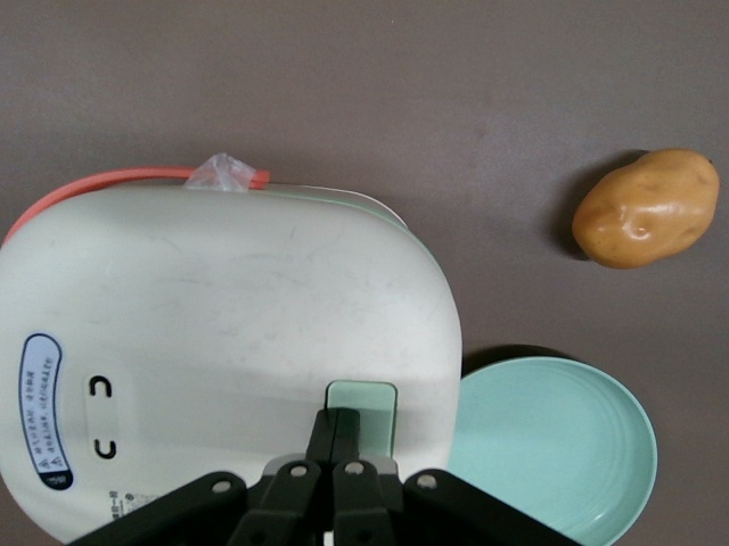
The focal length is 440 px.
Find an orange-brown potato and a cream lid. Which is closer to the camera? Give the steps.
Orange-brown potato: at (645, 208), depth ≈ 26.7 cm
Cream lid: at (228, 329), depth ≈ 14.9 cm
Compare the depths: 14.9 < 26.7
Answer: cream lid
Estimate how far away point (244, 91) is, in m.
0.309
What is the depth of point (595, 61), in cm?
29.8
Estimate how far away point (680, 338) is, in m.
0.341
